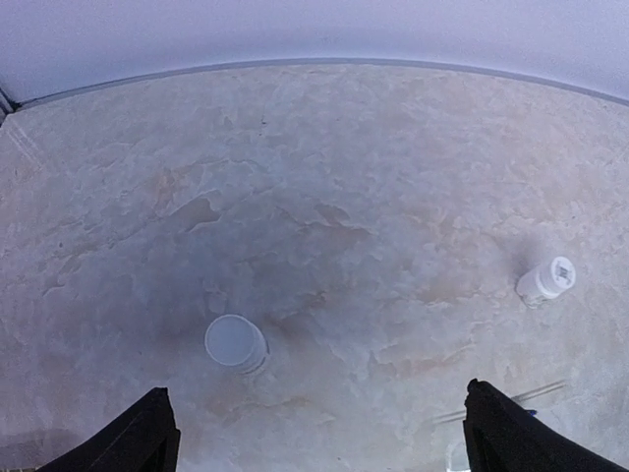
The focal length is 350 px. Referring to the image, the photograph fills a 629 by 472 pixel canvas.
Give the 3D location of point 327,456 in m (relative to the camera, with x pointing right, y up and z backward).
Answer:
(0.008, -0.146, -0.199)

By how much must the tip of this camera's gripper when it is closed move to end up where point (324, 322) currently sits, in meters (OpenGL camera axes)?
(0.005, -0.010, -0.147)

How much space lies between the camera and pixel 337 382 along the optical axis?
0.222 m

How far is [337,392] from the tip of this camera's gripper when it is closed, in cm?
13.7

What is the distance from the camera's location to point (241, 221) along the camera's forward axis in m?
0.274

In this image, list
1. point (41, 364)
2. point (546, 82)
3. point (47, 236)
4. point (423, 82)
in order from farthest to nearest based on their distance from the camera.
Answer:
point (546, 82) > point (423, 82) > point (47, 236) > point (41, 364)

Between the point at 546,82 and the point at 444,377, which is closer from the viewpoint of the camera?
the point at 444,377

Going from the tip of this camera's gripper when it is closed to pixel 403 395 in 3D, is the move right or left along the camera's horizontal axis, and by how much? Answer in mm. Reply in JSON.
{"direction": "right", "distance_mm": 59}

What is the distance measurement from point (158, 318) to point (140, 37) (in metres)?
0.337

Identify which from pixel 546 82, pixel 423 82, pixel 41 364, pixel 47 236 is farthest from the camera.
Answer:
pixel 546 82

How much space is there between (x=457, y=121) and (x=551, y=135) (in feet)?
0.443

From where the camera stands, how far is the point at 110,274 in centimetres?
24.9

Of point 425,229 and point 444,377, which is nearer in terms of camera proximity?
point 444,377

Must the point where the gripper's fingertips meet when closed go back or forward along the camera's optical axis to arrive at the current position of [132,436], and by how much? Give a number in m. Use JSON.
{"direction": "back", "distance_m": 0.025}

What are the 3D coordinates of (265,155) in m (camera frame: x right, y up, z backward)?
(-0.045, 0.072, -0.304)

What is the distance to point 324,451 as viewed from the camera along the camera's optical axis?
0.657 ft

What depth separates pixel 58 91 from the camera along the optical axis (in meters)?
0.381

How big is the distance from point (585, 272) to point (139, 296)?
39.6 cm

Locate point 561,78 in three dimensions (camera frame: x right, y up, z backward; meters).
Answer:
(0.395, 0.254, -0.419)

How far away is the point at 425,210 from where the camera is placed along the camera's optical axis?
28.4 cm

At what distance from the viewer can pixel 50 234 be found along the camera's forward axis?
262mm

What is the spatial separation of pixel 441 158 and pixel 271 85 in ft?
0.632

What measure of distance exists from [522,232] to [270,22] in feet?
1.161

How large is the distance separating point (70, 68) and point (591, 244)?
0.664 metres

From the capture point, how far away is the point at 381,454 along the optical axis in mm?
200

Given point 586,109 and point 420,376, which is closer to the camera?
point 420,376

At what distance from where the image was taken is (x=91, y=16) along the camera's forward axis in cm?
29.5
